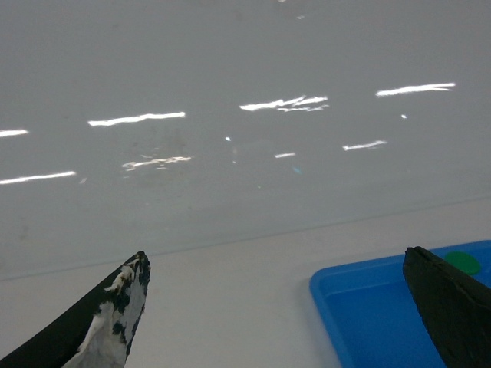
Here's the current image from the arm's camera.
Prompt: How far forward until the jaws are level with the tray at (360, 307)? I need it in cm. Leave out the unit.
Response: 20.6

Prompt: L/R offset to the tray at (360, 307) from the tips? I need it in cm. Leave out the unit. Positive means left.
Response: -14.0

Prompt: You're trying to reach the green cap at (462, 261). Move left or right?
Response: right

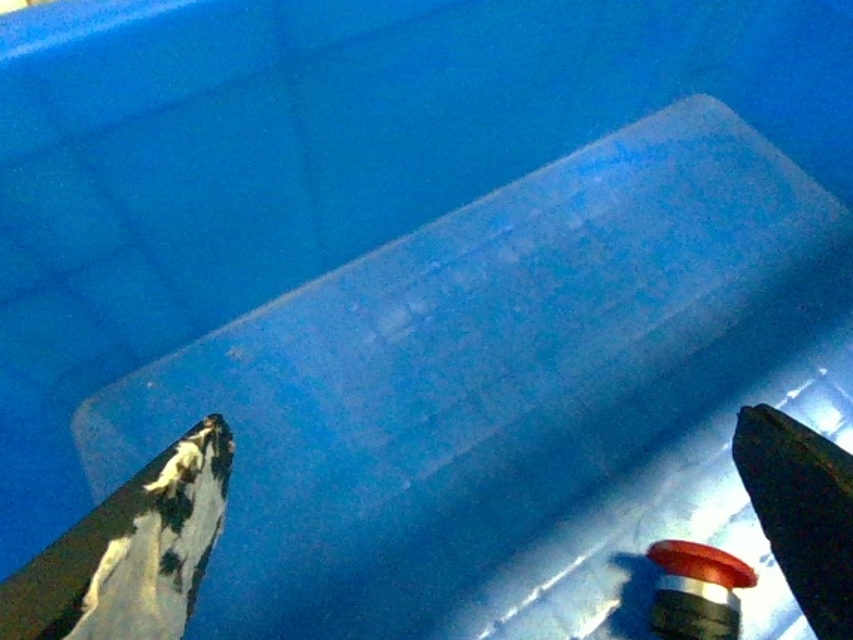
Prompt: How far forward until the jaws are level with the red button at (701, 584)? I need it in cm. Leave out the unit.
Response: 6.5

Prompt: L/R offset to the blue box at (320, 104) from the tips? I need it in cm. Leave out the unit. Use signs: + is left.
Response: 4.8

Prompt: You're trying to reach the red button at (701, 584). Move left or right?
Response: right

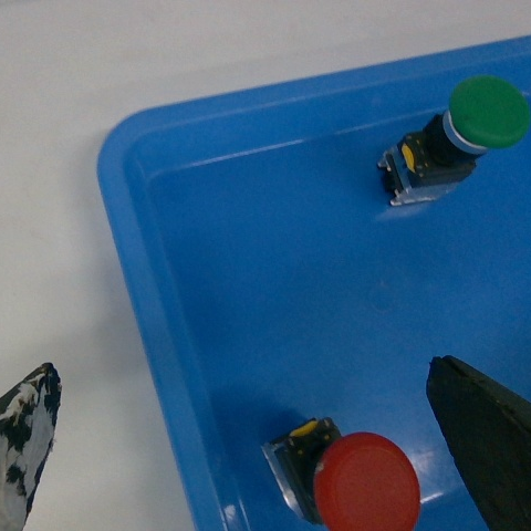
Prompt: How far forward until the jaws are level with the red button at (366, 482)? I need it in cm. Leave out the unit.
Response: 2.2

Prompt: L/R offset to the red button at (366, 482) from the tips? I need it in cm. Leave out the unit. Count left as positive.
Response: -4.6

